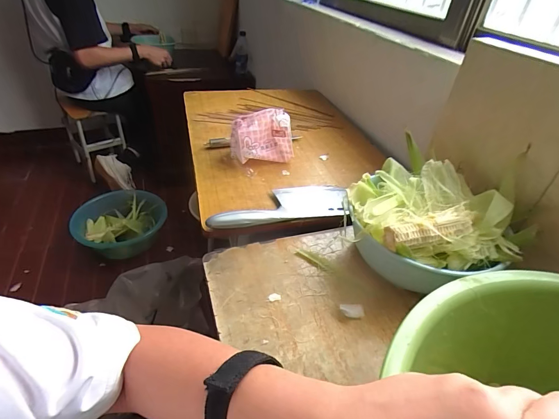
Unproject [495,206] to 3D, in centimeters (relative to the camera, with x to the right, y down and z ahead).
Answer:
(24.0, -0.3, 36.3)

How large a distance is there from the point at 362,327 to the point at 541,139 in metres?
0.287

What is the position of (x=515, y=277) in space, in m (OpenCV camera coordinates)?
(0.201, 0.058, 0.278)

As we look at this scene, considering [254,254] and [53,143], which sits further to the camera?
[53,143]

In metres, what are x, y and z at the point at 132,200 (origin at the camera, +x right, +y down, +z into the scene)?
(-0.513, -0.031, 1.137)

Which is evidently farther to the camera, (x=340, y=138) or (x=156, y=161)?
(x=156, y=161)

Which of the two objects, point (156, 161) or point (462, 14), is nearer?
point (462, 14)

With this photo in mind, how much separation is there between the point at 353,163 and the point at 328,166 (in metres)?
0.048

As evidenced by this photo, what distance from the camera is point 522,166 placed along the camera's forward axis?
38.7 centimetres

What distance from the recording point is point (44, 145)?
1098 millimetres

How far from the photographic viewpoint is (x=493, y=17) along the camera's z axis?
0.708 meters

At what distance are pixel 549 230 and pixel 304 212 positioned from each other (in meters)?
0.295

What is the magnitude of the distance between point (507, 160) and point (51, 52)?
1.015m

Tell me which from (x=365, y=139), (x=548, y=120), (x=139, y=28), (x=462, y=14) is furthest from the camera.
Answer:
(x=139, y=28)

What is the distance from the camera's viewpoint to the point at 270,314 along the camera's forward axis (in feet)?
1.221

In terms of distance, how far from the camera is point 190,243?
121.4 centimetres

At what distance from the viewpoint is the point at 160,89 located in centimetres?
102.5

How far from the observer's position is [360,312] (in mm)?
371

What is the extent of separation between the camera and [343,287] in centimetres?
41.0

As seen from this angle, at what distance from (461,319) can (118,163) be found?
3.913ft

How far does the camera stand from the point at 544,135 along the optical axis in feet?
1.165

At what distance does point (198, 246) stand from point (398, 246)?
978 mm

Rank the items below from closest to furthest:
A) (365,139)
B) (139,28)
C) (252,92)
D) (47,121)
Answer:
(365,139)
(252,92)
(139,28)
(47,121)
